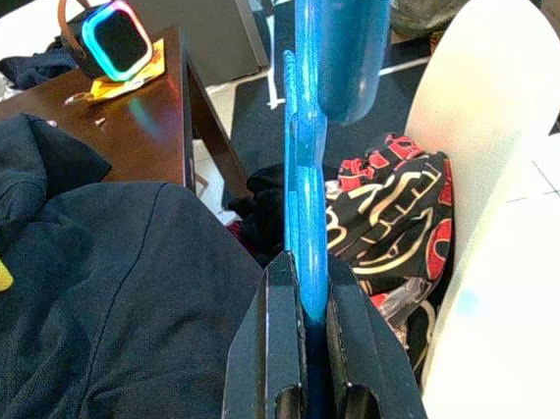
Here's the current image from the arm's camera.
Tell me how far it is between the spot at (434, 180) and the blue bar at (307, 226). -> 34.6 centimetres
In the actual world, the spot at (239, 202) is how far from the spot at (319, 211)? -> Roughly 59.5 centimetres.
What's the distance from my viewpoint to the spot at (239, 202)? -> I'd say 68.0 centimetres.
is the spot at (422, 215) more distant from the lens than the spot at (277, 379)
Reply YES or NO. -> YES
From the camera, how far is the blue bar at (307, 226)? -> 8.9 centimetres, roughly.
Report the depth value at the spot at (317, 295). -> Around 8.2 centimetres.
